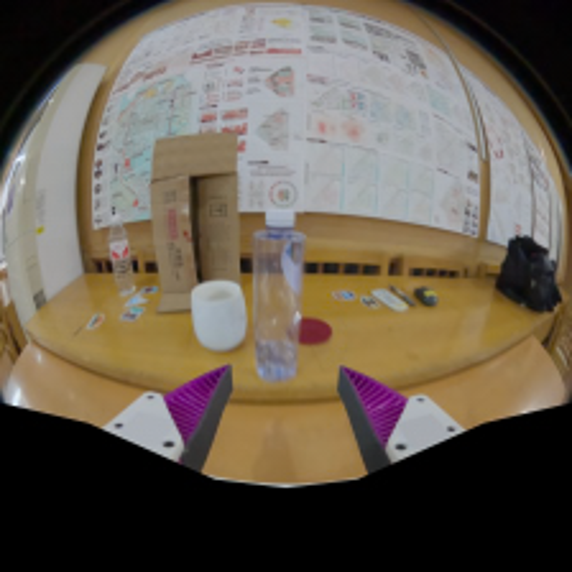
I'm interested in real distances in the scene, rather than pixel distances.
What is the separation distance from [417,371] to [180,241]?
1.881 ft

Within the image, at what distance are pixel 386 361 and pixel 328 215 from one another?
50.0 centimetres

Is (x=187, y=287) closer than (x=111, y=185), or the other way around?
(x=187, y=287)

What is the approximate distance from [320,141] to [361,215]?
277 millimetres

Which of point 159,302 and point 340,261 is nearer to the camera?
point 159,302

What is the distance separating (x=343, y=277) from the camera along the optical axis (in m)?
0.703

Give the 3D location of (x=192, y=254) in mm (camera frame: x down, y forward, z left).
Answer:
(-75, 503, 226)

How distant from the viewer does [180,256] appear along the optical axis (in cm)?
50.4

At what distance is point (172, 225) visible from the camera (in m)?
0.471

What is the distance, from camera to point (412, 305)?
0.528m

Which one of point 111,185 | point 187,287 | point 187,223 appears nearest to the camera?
point 187,223

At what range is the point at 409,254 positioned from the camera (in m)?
0.741

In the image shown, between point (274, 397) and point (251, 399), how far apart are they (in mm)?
37

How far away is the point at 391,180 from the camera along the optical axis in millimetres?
634

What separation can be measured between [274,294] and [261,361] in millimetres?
106

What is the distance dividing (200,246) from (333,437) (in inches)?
20.80

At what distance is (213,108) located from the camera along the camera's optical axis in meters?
0.519

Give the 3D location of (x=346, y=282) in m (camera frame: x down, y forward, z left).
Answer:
(-0.009, 0.668, -0.182)

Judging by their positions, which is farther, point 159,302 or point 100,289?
point 100,289

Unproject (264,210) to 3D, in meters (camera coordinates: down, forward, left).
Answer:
(-0.231, 0.664, 0.068)

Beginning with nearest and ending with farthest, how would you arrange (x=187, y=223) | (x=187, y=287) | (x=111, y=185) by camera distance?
(x=187, y=223), (x=187, y=287), (x=111, y=185)

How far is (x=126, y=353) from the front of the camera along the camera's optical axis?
31.8 cm

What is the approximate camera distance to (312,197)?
2.151 ft
